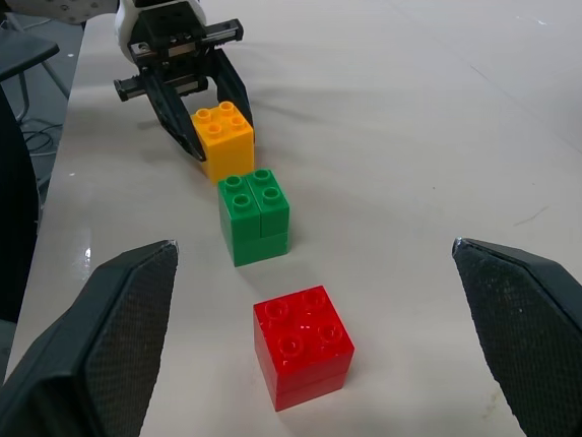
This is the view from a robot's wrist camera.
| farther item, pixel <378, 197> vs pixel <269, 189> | Pixel <378, 197>. |
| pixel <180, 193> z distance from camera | 0.247 m. |
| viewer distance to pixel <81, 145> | 0.277 m. |
